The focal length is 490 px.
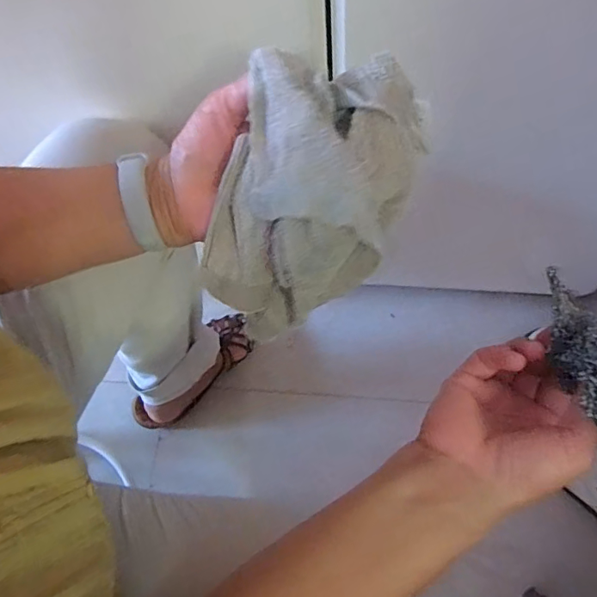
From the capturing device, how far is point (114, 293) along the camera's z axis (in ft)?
1.642

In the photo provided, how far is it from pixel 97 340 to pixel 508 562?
2.249 ft

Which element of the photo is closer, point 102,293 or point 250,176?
point 250,176

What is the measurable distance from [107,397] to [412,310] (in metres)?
0.519

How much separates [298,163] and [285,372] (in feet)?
1.883

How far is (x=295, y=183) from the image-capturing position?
10.53 inches

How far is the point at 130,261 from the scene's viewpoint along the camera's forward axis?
1.622 ft

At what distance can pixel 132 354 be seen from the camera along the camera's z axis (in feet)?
2.047

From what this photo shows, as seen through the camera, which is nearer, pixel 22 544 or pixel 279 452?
pixel 22 544

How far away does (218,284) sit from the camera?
1.074 feet

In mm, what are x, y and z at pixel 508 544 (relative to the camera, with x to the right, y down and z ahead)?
(341, 400, 747)

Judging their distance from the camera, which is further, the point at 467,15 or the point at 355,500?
the point at 467,15

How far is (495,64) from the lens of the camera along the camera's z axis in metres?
0.525

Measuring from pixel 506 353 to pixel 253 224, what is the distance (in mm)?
170

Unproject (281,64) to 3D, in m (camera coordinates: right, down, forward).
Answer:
(-0.009, -0.128, 0.279)

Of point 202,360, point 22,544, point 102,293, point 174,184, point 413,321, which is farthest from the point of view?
point 413,321

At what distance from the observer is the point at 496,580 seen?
27.87 inches

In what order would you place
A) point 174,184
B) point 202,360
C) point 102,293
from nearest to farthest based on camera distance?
point 174,184 < point 102,293 < point 202,360

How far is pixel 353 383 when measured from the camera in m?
0.768

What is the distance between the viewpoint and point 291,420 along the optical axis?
2.499 feet

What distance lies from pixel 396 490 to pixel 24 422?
0.692 feet

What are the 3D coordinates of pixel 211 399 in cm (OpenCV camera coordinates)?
(-14.2, 16.7, 79.6)

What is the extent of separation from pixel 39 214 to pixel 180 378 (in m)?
0.389
